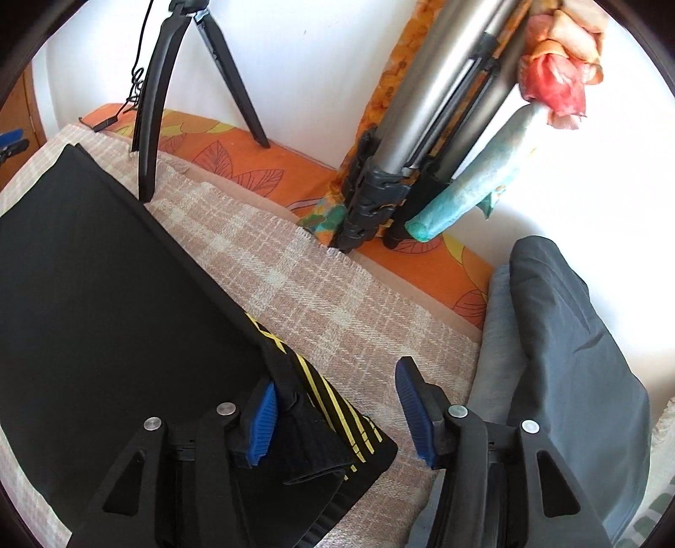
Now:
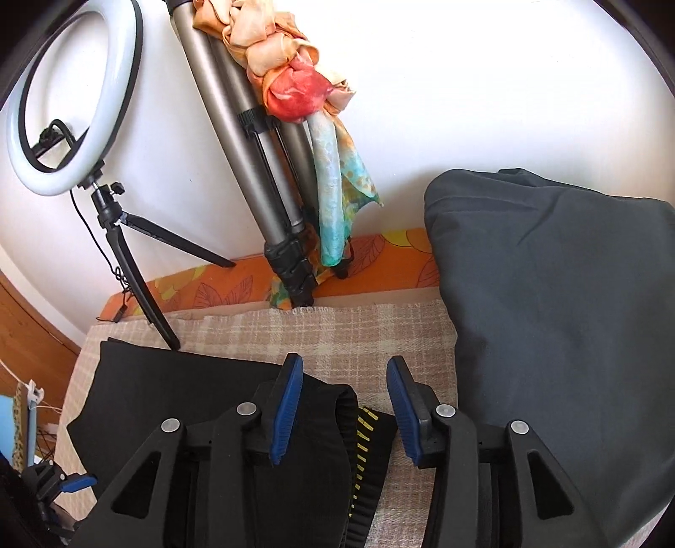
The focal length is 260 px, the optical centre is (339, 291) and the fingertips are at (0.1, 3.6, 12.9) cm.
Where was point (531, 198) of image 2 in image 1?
[591, 320]
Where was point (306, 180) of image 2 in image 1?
[463, 140]
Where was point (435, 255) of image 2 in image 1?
[515, 306]
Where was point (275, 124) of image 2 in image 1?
[492, 71]
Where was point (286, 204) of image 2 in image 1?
[426, 143]
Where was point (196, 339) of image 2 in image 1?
[178, 203]
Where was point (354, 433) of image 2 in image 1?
[350, 449]
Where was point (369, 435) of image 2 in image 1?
[367, 457]
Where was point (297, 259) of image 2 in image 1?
[390, 203]
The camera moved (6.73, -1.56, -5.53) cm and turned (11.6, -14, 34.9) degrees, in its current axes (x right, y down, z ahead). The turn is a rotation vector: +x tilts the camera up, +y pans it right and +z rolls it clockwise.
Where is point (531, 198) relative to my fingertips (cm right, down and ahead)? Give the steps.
Match in image 1: (591, 320)
Lens distortion: too large to triangulate
Estimated depth ≈ 14.0 cm
Right of the camera ≈ 13.9 cm
Down from the camera ≈ -6.7 cm
From the fingertips = (right, down, depth) − fingertips = (13.9, -6.7, 14.0) − (0.1, 3.6, 12.9) = (13.8, -10.3, 1.1) cm
Between the fingers? no
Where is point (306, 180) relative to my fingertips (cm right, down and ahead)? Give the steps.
Match in image 1: (463, 140)
Lens distortion: large, but it mostly cancels out here
With the camera's turn undone = (463, 140) rotated by (-11.6, 14, -34.9) degrees = (428, 131)
Shift in x = 428 − 306 = 122 px
Pixels from centre = 428 − 339 = 89 px
Depth = (focal length × move right − pixels from centre × move ahead) / shift = (260 × 6.73 − 89 × (-5.53)) / 122 = (1749.8 − (-492.17)) / 122 = 2241.97 / 122 = 18.4 cm
Right of the camera ≈ -2.5 cm
Down from the camera ≈ -8.5 cm
From the fingertips = (right, down, depth) − fingertips = (-2.5, -8.5, 18.4) − (0.1, 3.6, 12.9) = (-2.6, -12.1, 5.5) cm
Between the fingers? no
